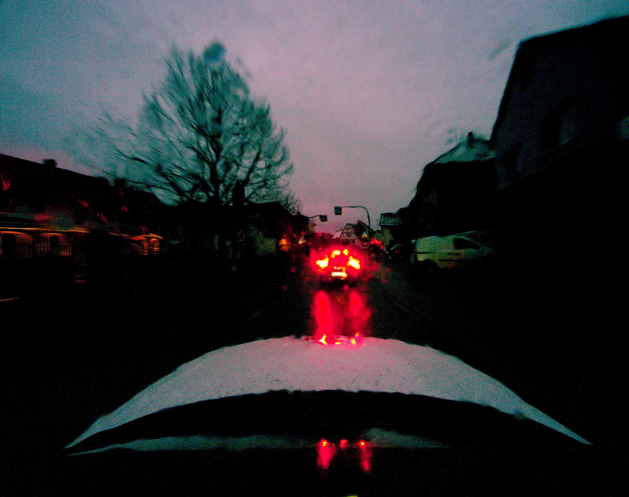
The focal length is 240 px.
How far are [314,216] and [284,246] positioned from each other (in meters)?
10.3

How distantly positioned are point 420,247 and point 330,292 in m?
4.91

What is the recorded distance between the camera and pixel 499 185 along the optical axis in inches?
478

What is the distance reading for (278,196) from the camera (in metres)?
15.5

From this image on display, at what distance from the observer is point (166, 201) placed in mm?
10954

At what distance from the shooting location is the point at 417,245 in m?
11.3

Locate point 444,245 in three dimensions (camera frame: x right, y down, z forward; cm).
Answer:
(588, -8, 1104)

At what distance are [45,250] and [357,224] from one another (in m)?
24.1

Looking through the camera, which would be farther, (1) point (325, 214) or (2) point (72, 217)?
(1) point (325, 214)

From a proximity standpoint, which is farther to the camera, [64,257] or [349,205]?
[349,205]

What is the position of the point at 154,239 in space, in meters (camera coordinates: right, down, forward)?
(-7.92, -0.34, 11.32)

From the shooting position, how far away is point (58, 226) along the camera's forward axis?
25.1 ft

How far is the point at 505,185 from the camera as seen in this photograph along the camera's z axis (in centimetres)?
1149

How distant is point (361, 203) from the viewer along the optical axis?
26961mm

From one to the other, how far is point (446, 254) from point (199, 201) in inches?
465

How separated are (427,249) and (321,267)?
5.32m

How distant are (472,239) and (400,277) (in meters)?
3.83

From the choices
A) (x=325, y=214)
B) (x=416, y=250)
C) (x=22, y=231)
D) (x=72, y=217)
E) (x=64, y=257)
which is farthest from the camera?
(x=325, y=214)

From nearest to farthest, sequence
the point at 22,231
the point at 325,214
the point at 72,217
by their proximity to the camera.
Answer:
the point at 22,231
the point at 72,217
the point at 325,214

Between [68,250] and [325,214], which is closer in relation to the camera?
[68,250]

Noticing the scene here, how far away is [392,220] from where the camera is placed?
50.8m

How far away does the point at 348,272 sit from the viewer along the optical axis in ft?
31.1

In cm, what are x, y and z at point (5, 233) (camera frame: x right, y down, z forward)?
(-830, -35, 624)
